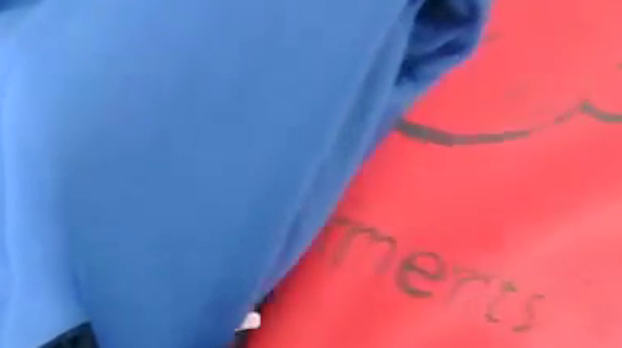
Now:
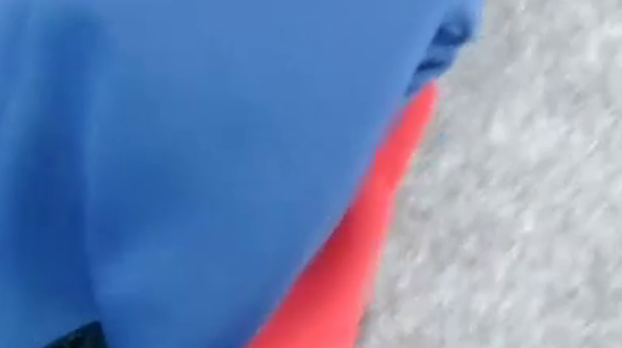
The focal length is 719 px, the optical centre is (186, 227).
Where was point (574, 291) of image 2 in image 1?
out of view
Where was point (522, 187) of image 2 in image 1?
out of view
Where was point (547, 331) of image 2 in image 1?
out of view
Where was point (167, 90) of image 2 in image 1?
out of view
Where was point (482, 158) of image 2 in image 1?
out of view
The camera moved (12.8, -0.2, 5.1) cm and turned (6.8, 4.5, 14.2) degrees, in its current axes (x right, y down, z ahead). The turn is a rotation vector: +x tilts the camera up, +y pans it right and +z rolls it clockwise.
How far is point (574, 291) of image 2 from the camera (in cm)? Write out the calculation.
Same point in image 1: out of view, so can't triangulate
Depth ≈ 18.0 cm
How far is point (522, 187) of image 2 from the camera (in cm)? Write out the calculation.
Same point in image 1: out of view, so can't triangulate
Depth ≈ 17.5 cm
